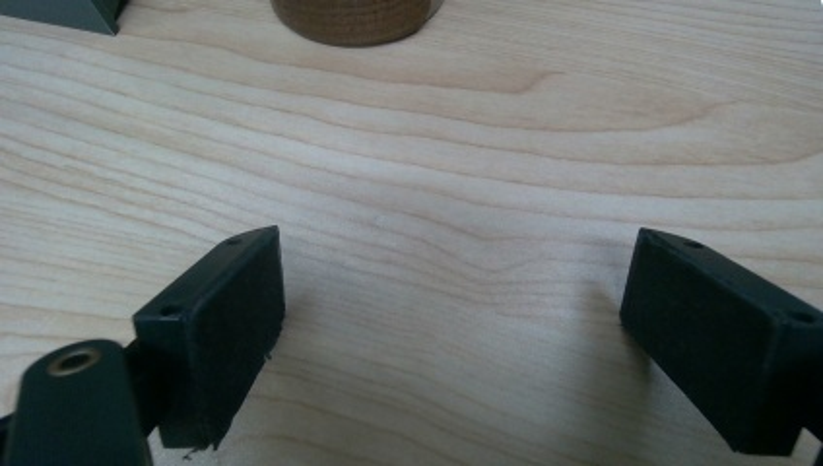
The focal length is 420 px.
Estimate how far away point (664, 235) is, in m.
0.08
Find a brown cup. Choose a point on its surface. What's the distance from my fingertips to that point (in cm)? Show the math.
Where the fingertips would meet: pixel (444, 257), depth ≈ 11.2 cm
Brown cup: pixel (352, 24), depth ≈ 13.6 cm
Forward = object depth - fingertip depth = 13.6 - 11.2 = 2.4 cm
Right of the fingertips ≈ -2.8 cm
Down from the fingertips ≈ -7.4 cm
Straight-line distance = √(forward² + right² + down²) = √(2.4² + (-2.8)² + (-7.4)²) = 8.3 cm
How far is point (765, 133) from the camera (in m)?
0.13
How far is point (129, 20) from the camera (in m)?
0.15
